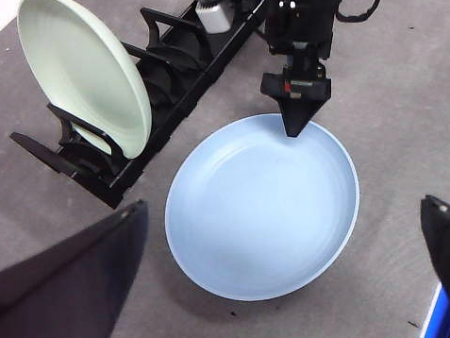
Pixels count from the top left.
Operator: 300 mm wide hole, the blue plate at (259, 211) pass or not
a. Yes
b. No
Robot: a
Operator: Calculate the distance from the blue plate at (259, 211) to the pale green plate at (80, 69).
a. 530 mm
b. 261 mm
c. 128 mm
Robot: b
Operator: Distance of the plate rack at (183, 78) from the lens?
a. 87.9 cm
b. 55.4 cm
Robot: b
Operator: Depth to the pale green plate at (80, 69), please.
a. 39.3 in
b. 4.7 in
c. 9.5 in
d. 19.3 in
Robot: d
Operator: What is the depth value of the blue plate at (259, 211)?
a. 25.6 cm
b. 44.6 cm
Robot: b
